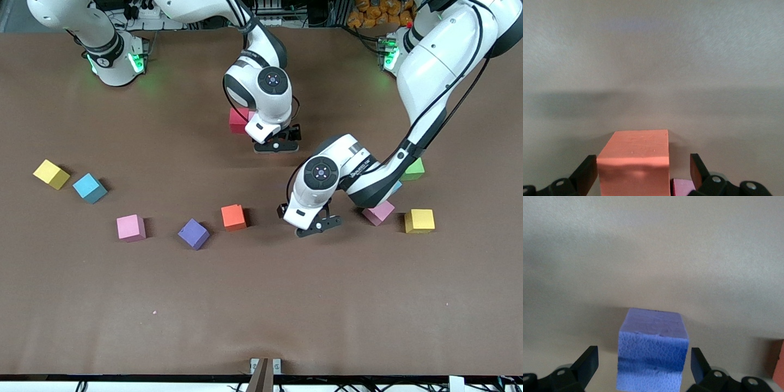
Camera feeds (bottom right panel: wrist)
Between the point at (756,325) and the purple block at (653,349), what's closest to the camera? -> The purple block at (653,349)
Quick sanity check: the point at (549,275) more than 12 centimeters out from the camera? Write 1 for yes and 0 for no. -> 1
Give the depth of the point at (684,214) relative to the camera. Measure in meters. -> 0.160 meters
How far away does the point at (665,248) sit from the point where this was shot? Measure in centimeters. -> 16.8 centimeters
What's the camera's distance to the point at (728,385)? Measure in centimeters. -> 9.8 centimeters
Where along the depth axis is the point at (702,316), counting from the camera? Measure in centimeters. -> 18.6 centimeters
